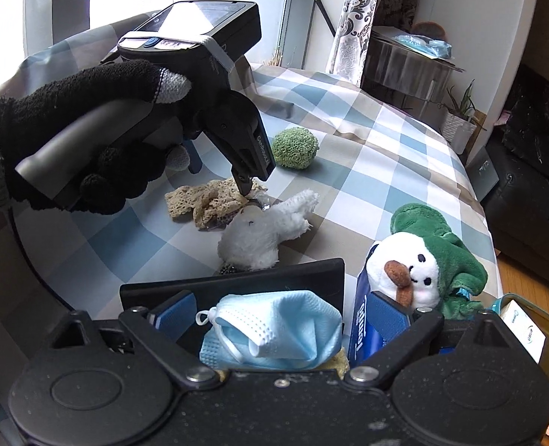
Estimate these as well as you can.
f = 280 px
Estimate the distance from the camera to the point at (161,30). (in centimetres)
Approximately 14.0 cm.

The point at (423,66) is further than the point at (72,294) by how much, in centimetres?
That's about 45.1 cm.

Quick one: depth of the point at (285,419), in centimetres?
I'd say 4.3 cm.

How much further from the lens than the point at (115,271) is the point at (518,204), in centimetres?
The point at (518,204) is farther by 43.8 cm.

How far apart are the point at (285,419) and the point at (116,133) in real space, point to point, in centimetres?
About 15.4 cm, straight-line.

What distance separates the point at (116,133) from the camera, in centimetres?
13.3 cm, roughly.

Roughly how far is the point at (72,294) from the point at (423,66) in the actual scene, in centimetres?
The distance is about 92.3 cm.

